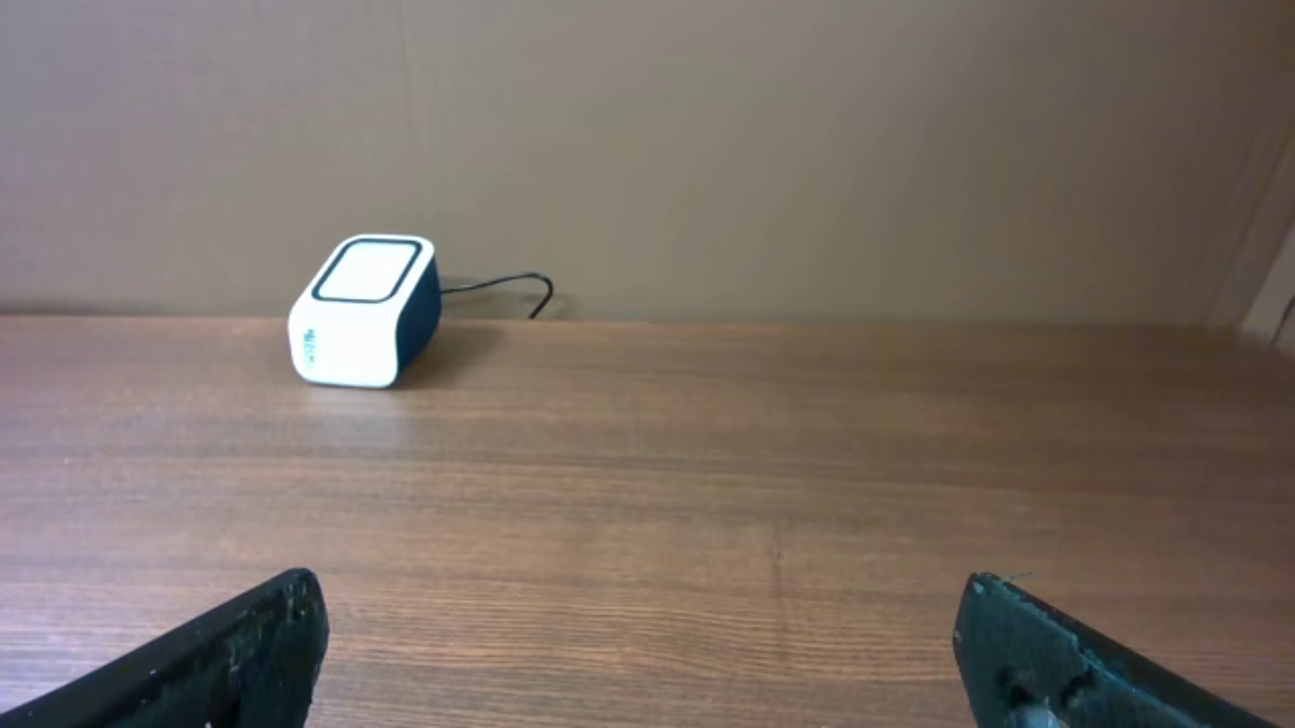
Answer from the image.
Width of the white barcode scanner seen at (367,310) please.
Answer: Approximately 4.4 inches.
